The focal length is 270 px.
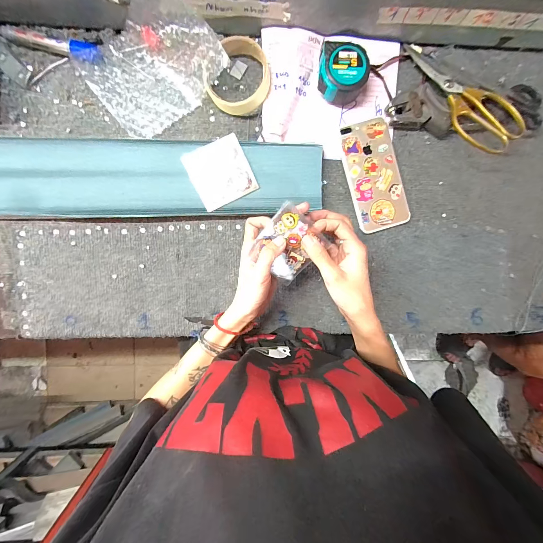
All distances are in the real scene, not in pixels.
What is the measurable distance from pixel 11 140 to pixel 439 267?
624mm

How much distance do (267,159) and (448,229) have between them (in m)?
0.288

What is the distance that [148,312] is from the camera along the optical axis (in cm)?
38.9

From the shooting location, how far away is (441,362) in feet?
4.468

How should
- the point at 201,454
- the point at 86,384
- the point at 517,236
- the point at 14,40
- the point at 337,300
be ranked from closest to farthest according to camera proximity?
1. the point at 201,454
2. the point at 337,300
3. the point at 14,40
4. the point at 517,236
5. the point at 86,384

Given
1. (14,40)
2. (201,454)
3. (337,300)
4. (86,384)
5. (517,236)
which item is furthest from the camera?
(86,384)

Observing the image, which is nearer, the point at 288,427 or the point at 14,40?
the point at 288,427

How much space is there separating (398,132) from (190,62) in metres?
0.300

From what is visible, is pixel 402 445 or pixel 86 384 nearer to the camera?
pixel 402 445

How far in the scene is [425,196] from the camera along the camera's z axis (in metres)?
0.402

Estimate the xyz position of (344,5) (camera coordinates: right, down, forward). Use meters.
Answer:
(0.090, -0.327, 0.332)

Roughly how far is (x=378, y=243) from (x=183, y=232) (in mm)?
285

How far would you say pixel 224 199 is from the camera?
0.364 m

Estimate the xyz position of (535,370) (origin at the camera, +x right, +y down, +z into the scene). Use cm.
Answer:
(86.2, 32.3, 88.4)

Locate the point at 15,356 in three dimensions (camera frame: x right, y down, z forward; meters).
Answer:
(-1.156, 0.384, 1.220)

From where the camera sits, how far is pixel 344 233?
30.7 centimetres

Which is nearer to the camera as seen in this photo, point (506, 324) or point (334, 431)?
point (334, 431)

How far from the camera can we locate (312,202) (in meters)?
0.376

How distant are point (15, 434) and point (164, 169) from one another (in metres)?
1.369

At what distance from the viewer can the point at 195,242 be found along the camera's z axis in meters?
0.385

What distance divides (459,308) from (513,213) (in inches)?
6.48

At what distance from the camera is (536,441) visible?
1287 millimetres

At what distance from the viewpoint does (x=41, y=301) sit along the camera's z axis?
0.376 m
